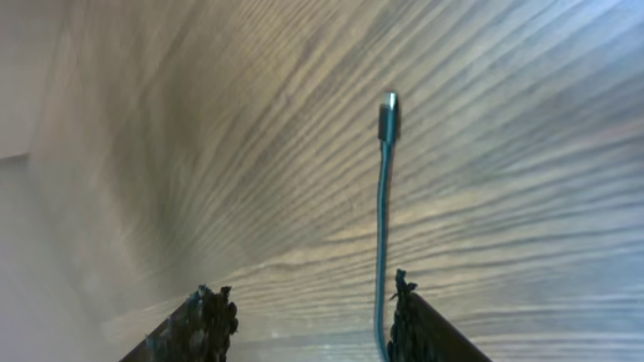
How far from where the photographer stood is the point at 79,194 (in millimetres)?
660

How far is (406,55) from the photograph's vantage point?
8.38 inches

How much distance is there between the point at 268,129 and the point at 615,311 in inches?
9.05

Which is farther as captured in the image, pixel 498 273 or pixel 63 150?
pixel 63 150

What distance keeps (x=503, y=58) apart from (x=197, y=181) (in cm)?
29.9

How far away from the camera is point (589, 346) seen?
20.0 centimetres

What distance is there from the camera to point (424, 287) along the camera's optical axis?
0.832 ft

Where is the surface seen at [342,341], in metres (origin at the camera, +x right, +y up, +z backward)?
(0.016, -0.126, -0.323)

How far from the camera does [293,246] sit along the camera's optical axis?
32.6 cm

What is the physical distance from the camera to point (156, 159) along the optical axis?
17.24 inches

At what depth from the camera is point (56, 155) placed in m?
0.681

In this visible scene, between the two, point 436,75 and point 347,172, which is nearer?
point 436,75

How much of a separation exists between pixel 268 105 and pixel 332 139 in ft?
0.201

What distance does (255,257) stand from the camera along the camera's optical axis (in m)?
0.367

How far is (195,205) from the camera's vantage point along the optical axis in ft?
1.351

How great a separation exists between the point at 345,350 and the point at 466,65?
0.235 metres

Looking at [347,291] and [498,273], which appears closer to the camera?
[498,273]

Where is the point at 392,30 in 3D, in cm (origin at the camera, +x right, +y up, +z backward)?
(3.8, 8.0, -21.4)

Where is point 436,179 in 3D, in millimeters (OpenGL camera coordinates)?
(63, 1, -225)

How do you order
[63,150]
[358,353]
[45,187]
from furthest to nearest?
1. [45,187]
2. [63,150]
3. [358,353]

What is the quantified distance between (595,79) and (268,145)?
21.0 cm

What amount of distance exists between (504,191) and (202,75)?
0.826 feet

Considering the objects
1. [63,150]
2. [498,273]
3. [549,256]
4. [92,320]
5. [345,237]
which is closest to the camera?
[549,256]
